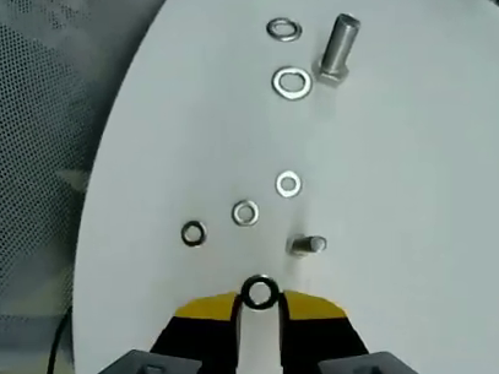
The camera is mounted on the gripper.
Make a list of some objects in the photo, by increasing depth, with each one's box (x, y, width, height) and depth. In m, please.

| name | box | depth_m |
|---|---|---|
| silver metal washer | [232, 200, 27, 27] | 0.189 |
| silver hex bolt | [314, 13, 46, 74] | 0.204 |
| silver metal washer | [272, 66, 41, 35] | 0.219 |
| silver metal washer | [266, 17, 37, 25] | 0.238 |

